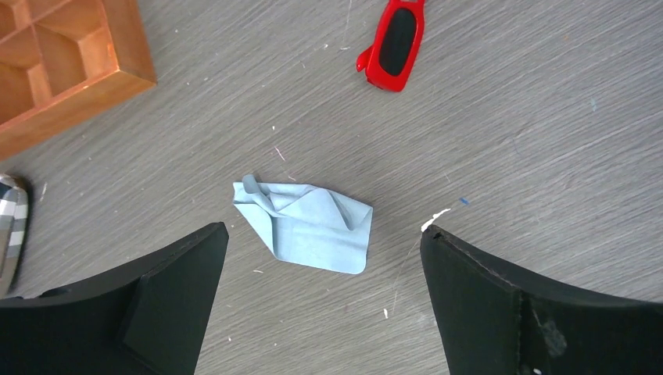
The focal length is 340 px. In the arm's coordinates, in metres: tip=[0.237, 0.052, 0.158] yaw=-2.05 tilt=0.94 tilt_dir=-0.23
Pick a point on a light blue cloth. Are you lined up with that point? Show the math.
Light blue cloth: pixel (309, 223)
Where the gripper would land if it went straight down: (376, 216)
Gap right in the image ≈ -0.058 m
Gap up in the image ≈ -0.007 m
Image right, in the arm's axes = (cos(yaw), sin(yaw)) = (cos(-2.05), sin(-2.05)) = (-0.461, -0.887)
Image up, in the arm's axes = (-sin(yaw), cos(yaw)) = (0.887, -0.461)
Move = gap right × image right + gap up × image up = -0.058 × (-0.461, -0.887) + (-0.007) × (0.887, -0.461) = (0.021, 0.055) m
Goal = tip + move = (0.237, 0.052) + (0.021, 0.055) = (0.258, 0.107) m
Length of the move = √(0.021² + 0.055²) = 0.059 m
Lined up (within 0.02 m)? 0.059 ≥ 0.02, so no
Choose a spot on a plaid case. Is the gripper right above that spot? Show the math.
Plaid case: pixel (17, 215)
Where the gripper would land if it went straight down: (376, 216)
Gap right in the image ≈ -0.414 m
Gap up in the image ≈ -0.004 m
Image right, in the arm's axes = (cos(yaw), sin(yaw)) = (cos(-2.05), sin(-2.05)) = (-0.461, -0.887)
Image up, in the arm's axes = (-sin(yaw), cos(yaw)) = (0.887, -0.461)
Move = gap right × image right + gap up × image up = -0.414 × (-0.461, -0.887) + (-0.004) × (0.887, -0.461) = (0.187, 0.369) m
Goal = tip + move = (0.237, 0.052) + (0.187, 0.369) = (0.424, 0.421) m
Length of the move = √(0.187² + 0.369²) = 0.414 m
Lined up (within 0.02 m)? 0.414 ≥ 0.02, so no
